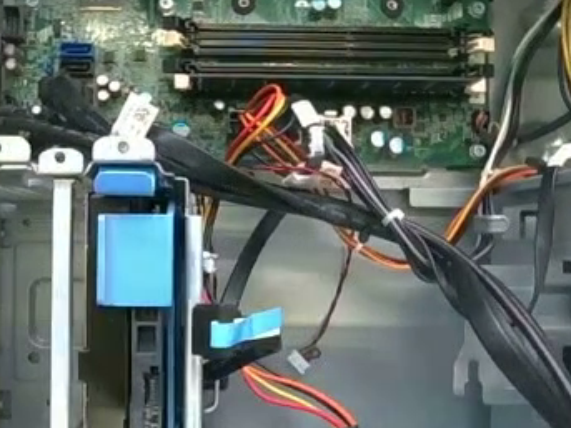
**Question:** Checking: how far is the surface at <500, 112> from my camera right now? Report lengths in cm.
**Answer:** 35.3

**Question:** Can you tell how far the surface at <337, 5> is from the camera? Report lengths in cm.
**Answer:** 33.2

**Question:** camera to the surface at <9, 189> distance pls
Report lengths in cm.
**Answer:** 24.9

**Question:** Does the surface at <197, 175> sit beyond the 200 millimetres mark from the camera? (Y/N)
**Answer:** Y

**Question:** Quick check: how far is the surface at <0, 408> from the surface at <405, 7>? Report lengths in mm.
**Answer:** 291

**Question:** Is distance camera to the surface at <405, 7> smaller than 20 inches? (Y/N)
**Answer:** Y

